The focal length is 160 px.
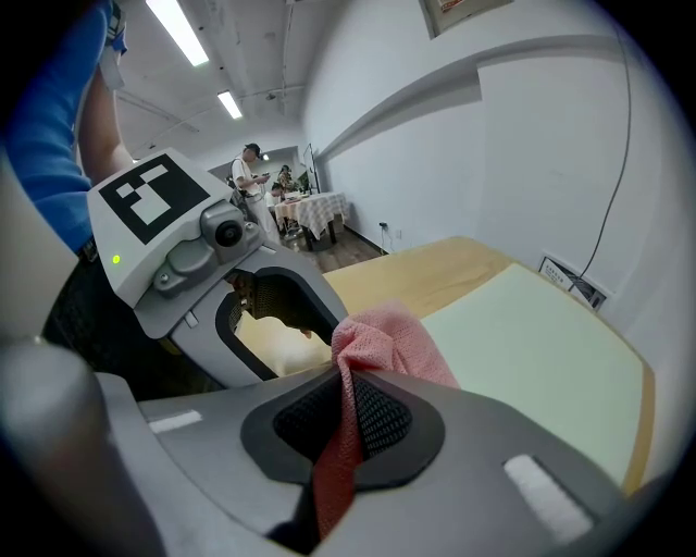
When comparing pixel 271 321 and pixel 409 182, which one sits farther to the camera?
pixel 409 182

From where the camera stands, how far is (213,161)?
2657 millimetres

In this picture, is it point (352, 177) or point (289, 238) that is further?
point (289, 238)

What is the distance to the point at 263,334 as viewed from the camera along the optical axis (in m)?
0.231

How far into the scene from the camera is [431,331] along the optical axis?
0.434 ft

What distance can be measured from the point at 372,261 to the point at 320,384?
1.041 feet

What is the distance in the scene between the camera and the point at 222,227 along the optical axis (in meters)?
0.080

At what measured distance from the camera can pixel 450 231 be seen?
0.944 m

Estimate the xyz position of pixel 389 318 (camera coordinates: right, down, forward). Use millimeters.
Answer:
(35, 29, 131)

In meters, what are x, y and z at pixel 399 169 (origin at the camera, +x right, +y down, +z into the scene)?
(0.442, -0.942, 1.175)

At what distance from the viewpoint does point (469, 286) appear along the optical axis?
0.253m

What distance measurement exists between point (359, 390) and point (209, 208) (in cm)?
14.4

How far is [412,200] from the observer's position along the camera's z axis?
1.191 m

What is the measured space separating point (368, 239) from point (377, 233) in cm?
34.7

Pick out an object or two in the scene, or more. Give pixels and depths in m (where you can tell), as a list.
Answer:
- board (533, 338)
- cloth (381, 338): 0.114 m

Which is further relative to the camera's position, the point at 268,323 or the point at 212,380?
the point at 268,323

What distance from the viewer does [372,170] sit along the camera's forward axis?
60.81 inches

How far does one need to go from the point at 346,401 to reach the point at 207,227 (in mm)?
137
